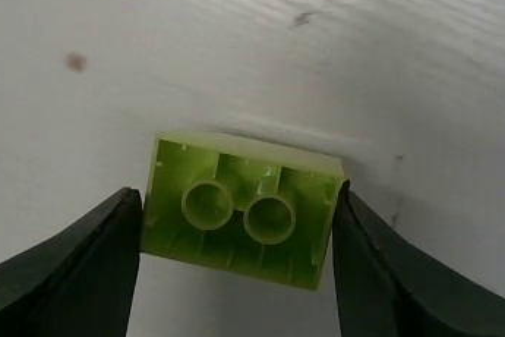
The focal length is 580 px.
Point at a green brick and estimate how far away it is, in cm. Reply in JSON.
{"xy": [237, 204], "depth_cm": 13.8}
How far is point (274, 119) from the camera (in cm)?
17.4
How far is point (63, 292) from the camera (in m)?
0.089
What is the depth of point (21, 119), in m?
0.189
